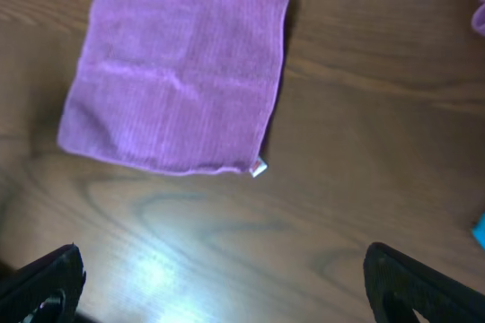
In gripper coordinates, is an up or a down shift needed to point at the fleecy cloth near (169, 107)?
down
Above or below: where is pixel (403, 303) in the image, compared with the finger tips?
below
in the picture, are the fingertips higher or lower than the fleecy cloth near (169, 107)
lower
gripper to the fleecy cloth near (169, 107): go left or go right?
left
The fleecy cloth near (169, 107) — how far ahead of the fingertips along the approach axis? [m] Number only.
0.320
